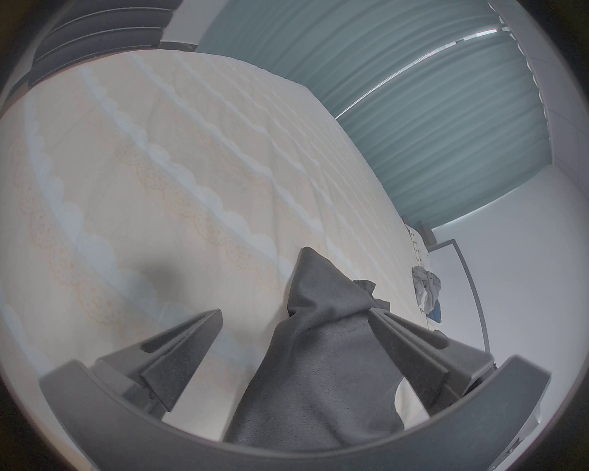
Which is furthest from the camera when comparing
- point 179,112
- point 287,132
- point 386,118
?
point 386,118

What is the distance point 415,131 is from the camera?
1.02 m

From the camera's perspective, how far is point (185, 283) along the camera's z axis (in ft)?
0.25

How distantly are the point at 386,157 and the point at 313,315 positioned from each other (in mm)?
1659

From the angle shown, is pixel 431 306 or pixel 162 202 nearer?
pixel 162 202

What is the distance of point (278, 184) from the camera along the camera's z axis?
0.17 meters

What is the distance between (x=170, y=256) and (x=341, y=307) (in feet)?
0.45

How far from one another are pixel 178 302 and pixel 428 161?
1.88 metres

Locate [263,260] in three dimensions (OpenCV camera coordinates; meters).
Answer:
(-0.023, 0.019, 0.121)

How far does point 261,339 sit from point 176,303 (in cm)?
5.9

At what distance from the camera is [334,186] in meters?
0.30

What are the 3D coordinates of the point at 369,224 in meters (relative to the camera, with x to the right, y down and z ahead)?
(0.192, -0.027, 0.380)

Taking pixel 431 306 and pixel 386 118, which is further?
pixel 386 118

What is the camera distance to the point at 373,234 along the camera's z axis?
1.233ft

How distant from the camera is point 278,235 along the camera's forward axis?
142mm

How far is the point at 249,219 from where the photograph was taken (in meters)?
0.13

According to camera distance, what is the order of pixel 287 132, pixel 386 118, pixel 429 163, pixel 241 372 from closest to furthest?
1. pixel 241 372
2. pixel 287 132
3. pixel 386 118
4. pixel 429 163

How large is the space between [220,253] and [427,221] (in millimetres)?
2270

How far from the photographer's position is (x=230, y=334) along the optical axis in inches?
3.24

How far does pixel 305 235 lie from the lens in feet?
0.56

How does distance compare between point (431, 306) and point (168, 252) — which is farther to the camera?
point (431, 306)

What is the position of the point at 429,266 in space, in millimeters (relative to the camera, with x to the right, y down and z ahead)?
(1095, 246, 1030)

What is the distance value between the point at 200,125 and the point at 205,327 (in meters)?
0.17
